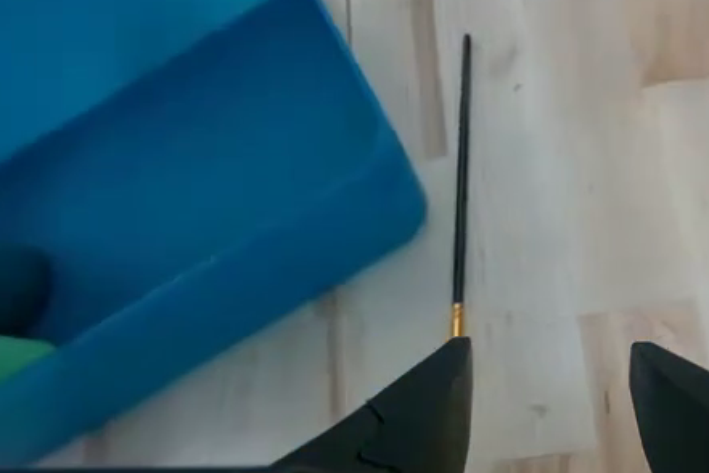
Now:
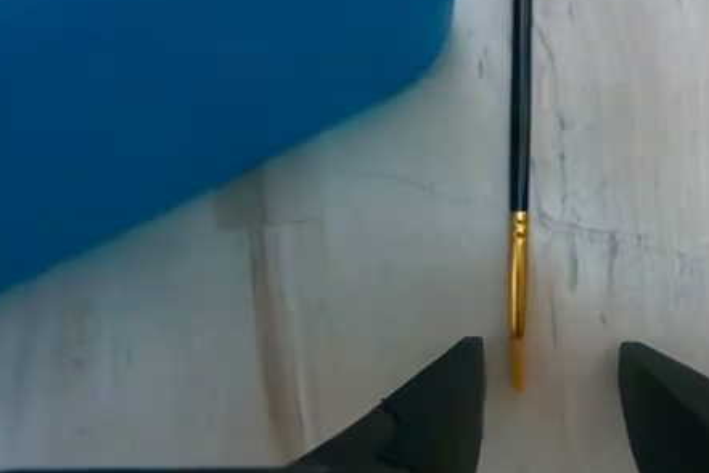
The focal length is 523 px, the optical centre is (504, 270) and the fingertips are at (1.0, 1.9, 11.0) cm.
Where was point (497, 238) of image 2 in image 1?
[447, 318]
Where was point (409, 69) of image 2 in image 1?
[404, 235]
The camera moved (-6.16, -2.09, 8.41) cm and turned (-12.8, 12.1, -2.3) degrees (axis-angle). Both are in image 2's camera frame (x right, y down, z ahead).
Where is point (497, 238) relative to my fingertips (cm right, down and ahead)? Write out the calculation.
Same point in image 1: (447, 318)
Lens distortion: small
With the camera's turn undone = (447, 318) rotated by (12.8, -12.1, 2.3) degrees = (330, 195)
Disparity in x = 330 - 497 = -167 px
Pixels from centre = 330 - 504 = -174 px
Depth = (focal length * move right - pixels from centre * move ahead) / disparity = (523 * (-6.16) - (-174) * 8.41) / (-167) = (-3221.68 - (-1463.34)) / (-167) = -1758.34 / (-167) = 10.5 cm
Right of the camera = (x - centre x) * depth / focal length = (497 - 504) * 10.5 / 523 = -0.1 cm
Down from the camera = (y - centre y) * depth / focal length = (238 - 270) * 10.5 / 523 = -0.6 cm
From the fingertips = (right, down, depth) - fingertips = (-0.1, -0.6, 10.5) - (1.0, 1.9, 11.0) = (-1.1, -2.5, -0.5) cm
Between the fingers? no
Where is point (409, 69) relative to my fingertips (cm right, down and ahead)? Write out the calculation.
Same point in image 1: (404, 235)
Lens distortion: small
With the camera's turn undone = (404, 235) rotated by (12.8, -12.1, 2.3) degrees = (279, 100)
Disparity in x = 279 - 409 = -130 px
Pixels from centre = 279 - 504 = -225 px
Depth = (focal length * move right - pixels from centre * move ahead) / disparity = (523 * (-6.16) - (-225) * 8.41) / (-130) = (-3221.68 - (-1892.25)) / (-130) = -1329.43 / (-130) = 10.2 cm
Right of the camera = (x - centre x) * depth / focal length = (409 - 504) * 10.2 / 523 = -1.9 cm
Down from the camera = (y - centre y) * depth / focal length = (69 - 270) * 10.2 / 523 = -3.9 cm
From the fingertips = (right, down, depth) - fingertips = (-1.9, -3.9, 10.2) - (1.0, 1.9, 11.0) = (-2.9, -5.8, -0.8) cm
Between the fingers? no
